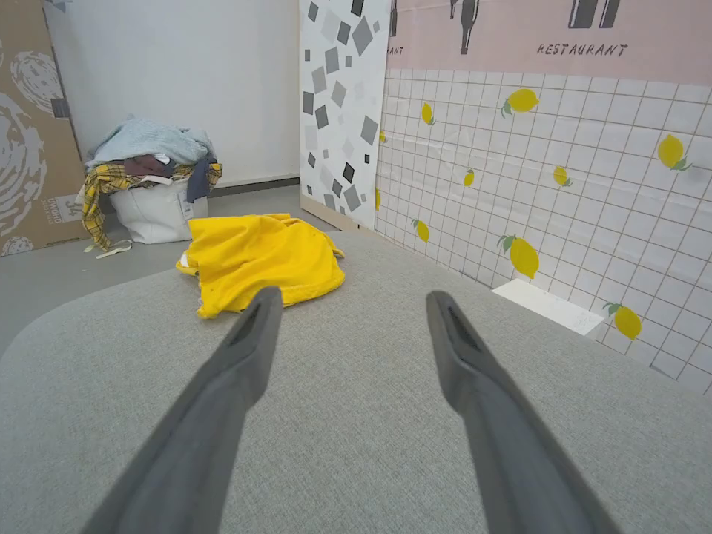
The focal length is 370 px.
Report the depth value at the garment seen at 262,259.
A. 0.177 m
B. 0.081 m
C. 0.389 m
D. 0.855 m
C. 0.389 m
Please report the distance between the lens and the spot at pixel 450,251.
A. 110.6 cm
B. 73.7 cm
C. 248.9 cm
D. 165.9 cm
A. 110.6 cm
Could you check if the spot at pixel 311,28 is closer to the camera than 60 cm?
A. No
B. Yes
A. No
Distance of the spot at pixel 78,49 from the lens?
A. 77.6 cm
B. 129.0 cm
B. 129.0 cm
